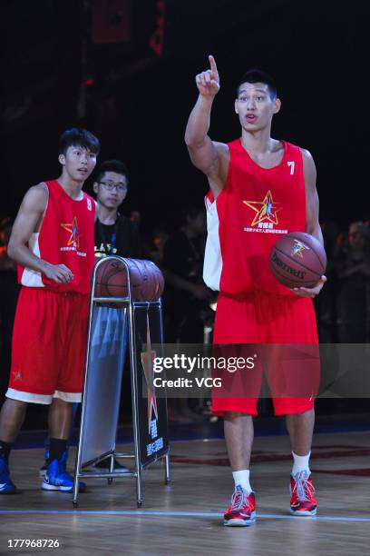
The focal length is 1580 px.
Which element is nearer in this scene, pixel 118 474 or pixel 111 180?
pixel 118 474

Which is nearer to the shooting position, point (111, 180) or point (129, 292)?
point (129, 292)

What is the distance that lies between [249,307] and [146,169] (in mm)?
18637

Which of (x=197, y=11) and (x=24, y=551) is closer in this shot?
(x=24, y=551)

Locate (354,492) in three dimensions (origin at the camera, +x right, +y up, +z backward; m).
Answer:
(0.95, -1.21, -8.91)

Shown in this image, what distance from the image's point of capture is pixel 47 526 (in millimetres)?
7432

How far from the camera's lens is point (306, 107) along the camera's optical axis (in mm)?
26739

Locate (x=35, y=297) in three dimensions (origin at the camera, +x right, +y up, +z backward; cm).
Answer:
(-86, -11, -912)

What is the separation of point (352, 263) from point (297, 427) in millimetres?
9677

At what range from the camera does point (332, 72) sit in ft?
87.2

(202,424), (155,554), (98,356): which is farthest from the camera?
(202,424)

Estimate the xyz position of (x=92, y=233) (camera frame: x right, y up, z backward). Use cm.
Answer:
(-55, 26, -949)

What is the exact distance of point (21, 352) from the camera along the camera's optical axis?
9.10 meters

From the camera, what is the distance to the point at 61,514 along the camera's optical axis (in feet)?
26.1

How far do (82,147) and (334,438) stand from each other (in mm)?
4946

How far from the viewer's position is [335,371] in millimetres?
17091

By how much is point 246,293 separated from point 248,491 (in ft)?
3.23

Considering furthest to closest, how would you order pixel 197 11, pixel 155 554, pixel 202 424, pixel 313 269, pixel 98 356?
pixel 197 11 > pixel 202 424 > pixel 98 356 > pixel 313 269 > pixel 155 554

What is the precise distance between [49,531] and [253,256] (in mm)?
1688

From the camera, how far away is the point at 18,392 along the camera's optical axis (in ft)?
29.6

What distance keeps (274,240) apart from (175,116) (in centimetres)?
1909

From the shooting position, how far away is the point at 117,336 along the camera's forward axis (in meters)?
9.55

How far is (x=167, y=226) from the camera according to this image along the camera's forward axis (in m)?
21.6
